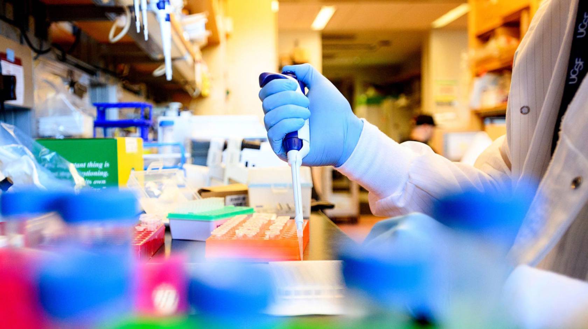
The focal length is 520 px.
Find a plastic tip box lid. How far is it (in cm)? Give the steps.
Location: (213, 214)
Opposite edges: (167, 217), (254, 210)
Size in pixels = √((254 - 167)² + (217 - 210)²) = 87 px
Physical size ≈ 12.4 cm
Distance from the camera = focal length · physical size / size in pixels = 520 · 12.4 / 87 = 74.1 cm
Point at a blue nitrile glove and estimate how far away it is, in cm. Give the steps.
Location: (319, 111)
Opposite edges: (270, 82), (352, 151)
Size in pixels = √((352 - 270)² + (151 - 82)²) = 107 px
Physical size ≈ 14.6 cm
Distance from the camera = focal length · physical size / size in pixels = 520 · 14.6 / 107 = 71.0 cm
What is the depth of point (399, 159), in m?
0.694
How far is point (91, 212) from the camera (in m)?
0.381
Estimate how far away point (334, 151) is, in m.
0.703
